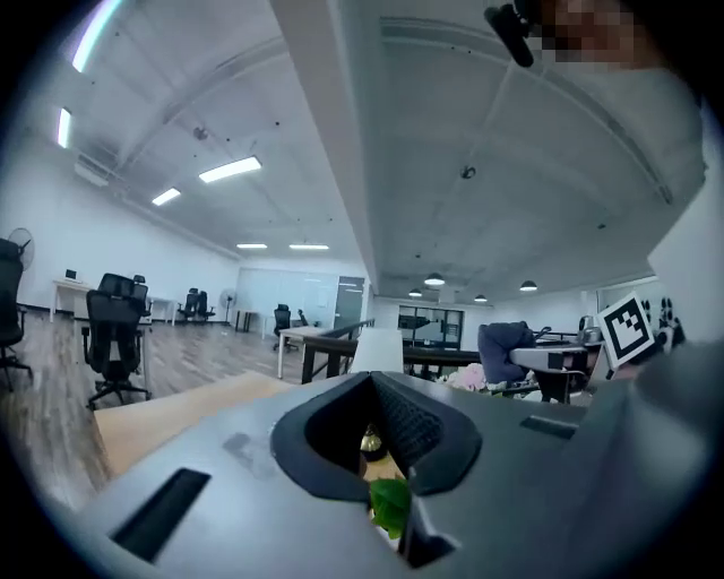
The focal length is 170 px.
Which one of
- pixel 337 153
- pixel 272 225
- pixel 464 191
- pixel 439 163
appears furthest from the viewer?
pixel 272 225

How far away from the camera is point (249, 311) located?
4.95 metres

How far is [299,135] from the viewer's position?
195.9cm

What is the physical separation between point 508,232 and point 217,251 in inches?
332.37

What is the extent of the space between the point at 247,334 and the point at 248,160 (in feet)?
15.71

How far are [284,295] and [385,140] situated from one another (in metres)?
5.00

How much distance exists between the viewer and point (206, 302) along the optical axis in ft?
13.62

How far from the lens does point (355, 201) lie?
1439mm

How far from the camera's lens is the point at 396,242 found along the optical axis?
488.6 cm

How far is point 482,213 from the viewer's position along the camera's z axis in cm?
296.4

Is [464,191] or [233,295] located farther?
[233,295]

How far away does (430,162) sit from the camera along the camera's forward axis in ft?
7.12

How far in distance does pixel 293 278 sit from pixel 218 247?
280.7 cm

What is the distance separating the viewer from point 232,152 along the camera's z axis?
205.4 centimetres

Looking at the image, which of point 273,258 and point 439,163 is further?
point 273,258

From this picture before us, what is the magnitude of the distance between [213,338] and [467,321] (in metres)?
8.49

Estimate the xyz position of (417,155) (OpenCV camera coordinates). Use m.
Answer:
(0.777, -1.971, 2.096)

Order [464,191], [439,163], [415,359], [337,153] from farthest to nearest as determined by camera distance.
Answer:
1. [464,191]
2. [439,163]
3. [337,153]
4. [415,359]

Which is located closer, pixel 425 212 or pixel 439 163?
pixel 439 163

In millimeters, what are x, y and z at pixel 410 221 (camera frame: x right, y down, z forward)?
(1039, -1571, 3763)

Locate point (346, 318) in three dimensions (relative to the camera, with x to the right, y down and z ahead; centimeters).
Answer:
(-58.3, 94.0, 524.6)

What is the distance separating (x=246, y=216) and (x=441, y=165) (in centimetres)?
501.0

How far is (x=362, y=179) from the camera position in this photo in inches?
45.78
